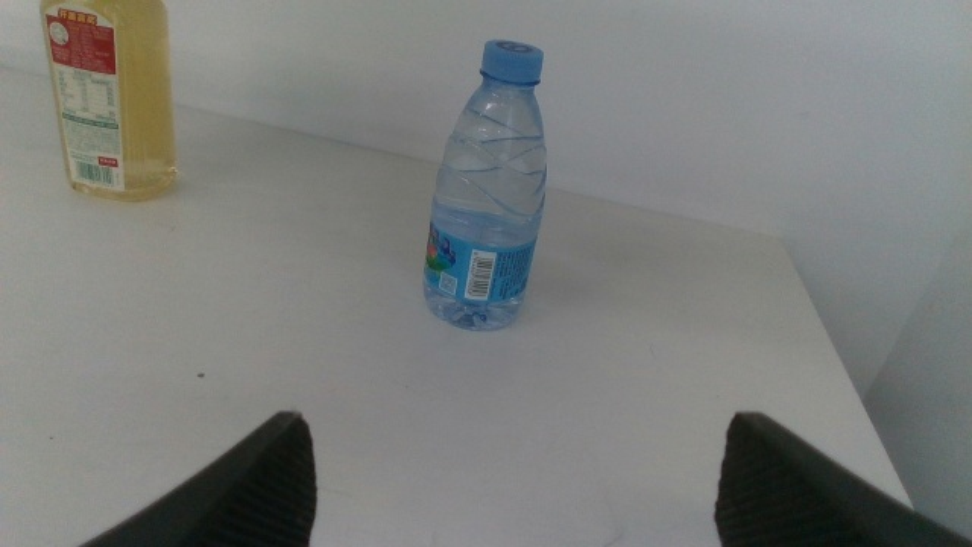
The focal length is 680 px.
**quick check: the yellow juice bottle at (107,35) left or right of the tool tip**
left

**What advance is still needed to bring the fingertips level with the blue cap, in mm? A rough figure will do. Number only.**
266

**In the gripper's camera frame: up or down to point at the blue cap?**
up

